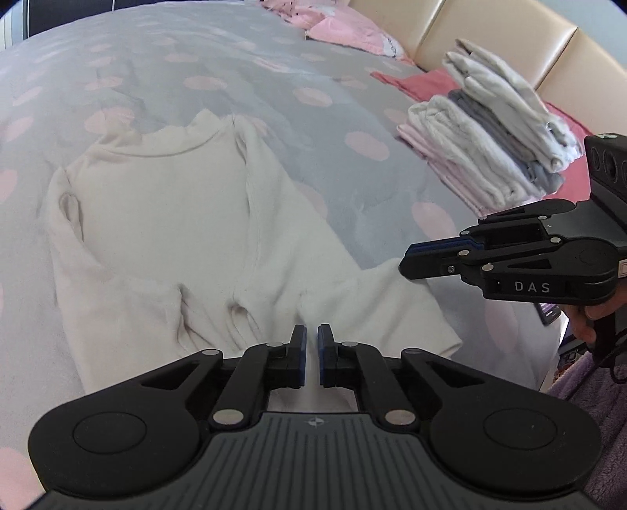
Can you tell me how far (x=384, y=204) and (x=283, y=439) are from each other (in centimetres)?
31.0

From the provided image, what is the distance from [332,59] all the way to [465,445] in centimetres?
81.5

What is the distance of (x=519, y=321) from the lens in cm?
30.6

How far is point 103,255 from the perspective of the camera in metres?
0.193

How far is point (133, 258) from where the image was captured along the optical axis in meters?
0.202

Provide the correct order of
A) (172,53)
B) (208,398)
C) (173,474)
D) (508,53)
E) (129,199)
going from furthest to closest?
1. (508,53)
2. (172,53)
3. (129,199)
4. (208,398)
5. (173,474)

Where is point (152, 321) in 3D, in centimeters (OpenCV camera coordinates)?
(-10.5, 3.8, 16.5)

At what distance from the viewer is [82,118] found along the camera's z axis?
10.59 inches

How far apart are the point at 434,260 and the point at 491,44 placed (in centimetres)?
101.2

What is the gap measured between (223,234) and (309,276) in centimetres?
8.4

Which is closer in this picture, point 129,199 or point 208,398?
point 208,398

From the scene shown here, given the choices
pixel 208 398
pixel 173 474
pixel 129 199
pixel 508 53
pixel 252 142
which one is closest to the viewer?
pixel 173 474

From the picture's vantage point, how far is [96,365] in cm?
14.8

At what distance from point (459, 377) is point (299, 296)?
14.8 cm

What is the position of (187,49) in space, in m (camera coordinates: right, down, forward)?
(-0.278, -0.460, 0.465)

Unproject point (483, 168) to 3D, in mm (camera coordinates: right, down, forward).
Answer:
(243, -136, 358)

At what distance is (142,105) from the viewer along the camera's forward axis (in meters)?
0.316

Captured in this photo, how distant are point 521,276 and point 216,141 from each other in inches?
12.72

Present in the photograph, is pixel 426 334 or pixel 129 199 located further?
pixel 129 199

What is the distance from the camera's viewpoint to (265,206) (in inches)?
9.52

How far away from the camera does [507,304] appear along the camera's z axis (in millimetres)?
314

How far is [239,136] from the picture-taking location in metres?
0.309

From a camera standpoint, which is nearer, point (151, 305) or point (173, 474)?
point (173, 474)
